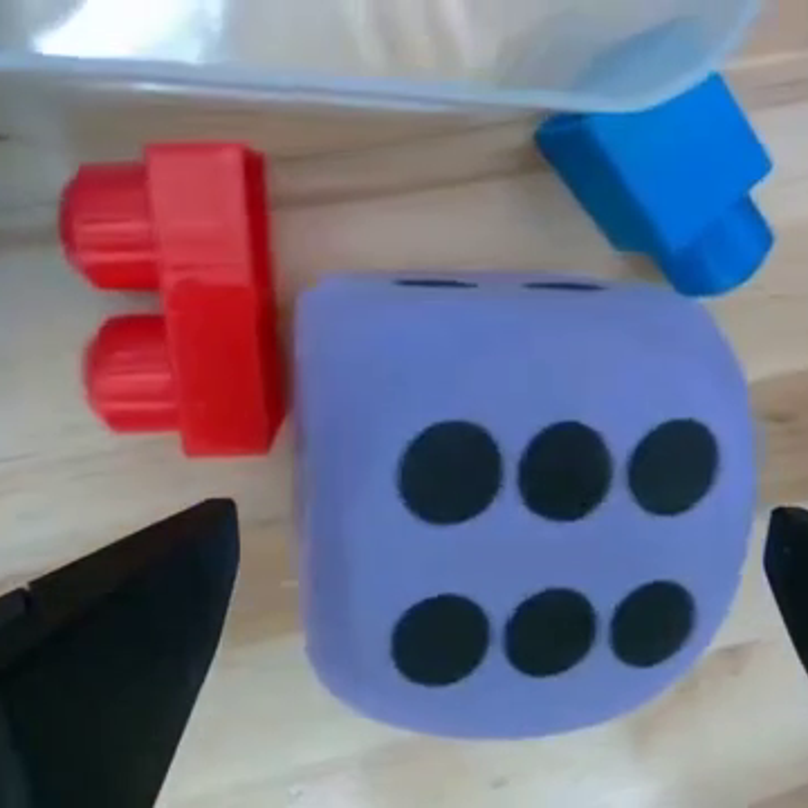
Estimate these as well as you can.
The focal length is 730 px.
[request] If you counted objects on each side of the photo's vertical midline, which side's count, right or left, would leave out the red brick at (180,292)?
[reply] right
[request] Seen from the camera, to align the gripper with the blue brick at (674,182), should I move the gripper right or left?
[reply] right
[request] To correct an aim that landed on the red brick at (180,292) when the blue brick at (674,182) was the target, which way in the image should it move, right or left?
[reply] right
